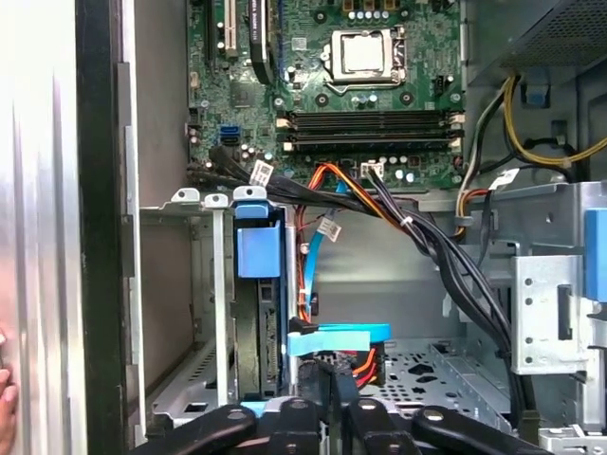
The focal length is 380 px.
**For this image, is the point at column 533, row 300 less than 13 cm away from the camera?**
No

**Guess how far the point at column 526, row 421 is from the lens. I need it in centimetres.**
Approx. 18.7 cm

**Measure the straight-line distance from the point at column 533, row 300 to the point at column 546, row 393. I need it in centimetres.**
Approx. 6.9 cm

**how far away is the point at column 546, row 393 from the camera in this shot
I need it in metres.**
Approx. 0.215 m

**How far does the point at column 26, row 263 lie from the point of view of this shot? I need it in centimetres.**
Approx. 36.0 cm

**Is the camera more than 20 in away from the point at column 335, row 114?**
No

